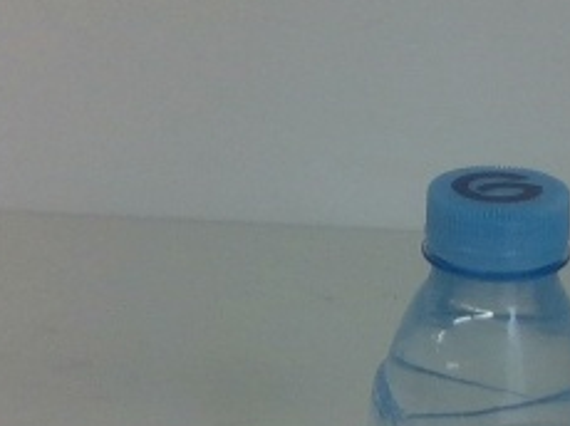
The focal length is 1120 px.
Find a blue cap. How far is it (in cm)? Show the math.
Position in the image: (496, 209)
Edges: (427, 222), (568, 222)
Span in the image = 568 - 427 = 141 px
Physical span ~ 2.9 cm
Depth = focal length * physical span / span in the image = 1120 * 2.9 / 141 = 23.0 cm
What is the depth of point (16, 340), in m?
0.507
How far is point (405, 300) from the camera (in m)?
0.566
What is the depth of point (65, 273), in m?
0.573
